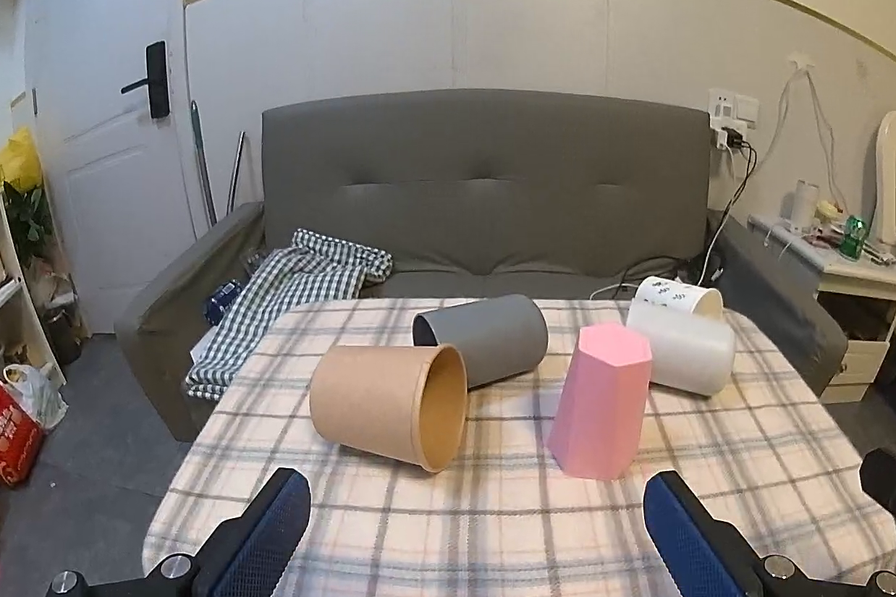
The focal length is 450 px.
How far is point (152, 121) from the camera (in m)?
0.996
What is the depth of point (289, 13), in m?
0.855
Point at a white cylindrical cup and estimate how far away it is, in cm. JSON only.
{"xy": [691, 347], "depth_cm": 34.9}
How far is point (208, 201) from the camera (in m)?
1.046
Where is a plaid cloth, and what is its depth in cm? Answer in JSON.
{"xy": [490, 576], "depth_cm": 23.8}
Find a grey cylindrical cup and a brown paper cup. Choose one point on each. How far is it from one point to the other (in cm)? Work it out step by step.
Grey cylindrical cup: at (498, 334), depth ≈ 36.1 cm
Brown paper cup: at (397, 403), depth ≈ 26.6 cm
Offset across the image ≈ 8.0 cm
Depth offset = 36.1 − 26.6 = 9.5 cm
Distance = √(offset across the image² + depth offset²) = √(8.0² + 9.5²) = 12.4 cm
